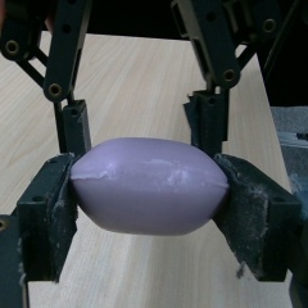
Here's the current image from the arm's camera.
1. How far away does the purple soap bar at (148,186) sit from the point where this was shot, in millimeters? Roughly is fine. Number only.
78
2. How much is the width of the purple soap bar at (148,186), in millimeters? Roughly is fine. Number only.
30
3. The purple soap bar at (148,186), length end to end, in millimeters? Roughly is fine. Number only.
47
